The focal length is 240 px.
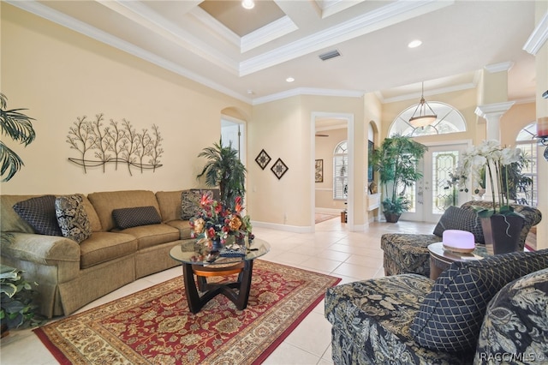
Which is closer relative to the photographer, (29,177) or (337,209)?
(29,177)

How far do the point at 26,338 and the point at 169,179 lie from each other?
8.71ft

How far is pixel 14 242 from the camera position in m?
2.09

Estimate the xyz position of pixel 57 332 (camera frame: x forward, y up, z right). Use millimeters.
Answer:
(1843, -1166, -1687)

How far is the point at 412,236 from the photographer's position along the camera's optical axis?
2797 millimetres

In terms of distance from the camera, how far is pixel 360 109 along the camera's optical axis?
550 centimetres

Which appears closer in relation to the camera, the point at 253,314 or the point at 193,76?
the point at 253,314

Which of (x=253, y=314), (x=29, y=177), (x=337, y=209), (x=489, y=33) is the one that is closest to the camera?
(x=253, y=314)

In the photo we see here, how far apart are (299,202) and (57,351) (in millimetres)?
4345

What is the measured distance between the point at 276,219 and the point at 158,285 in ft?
11.0

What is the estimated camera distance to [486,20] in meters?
2.96

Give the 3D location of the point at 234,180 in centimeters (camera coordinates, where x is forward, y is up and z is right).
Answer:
(455, 4, -77)

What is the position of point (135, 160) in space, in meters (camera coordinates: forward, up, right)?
(3.64, 0.34, -2.13)

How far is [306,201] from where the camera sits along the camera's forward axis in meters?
5.37

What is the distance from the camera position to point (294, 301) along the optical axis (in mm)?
2334

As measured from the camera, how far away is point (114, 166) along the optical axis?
3406mm

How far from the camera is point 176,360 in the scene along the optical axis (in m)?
1.56

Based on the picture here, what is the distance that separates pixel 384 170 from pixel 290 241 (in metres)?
3.66

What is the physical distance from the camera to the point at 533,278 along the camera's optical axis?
2.17ft

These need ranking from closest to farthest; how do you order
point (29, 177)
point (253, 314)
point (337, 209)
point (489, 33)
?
point (253, 314) < point (29, 177) < point (489, 33) < point (337, 209)

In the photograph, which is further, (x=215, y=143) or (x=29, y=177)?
(x=215, y=143)

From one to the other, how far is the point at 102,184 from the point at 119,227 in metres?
0.71

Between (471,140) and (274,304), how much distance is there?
6.39 m
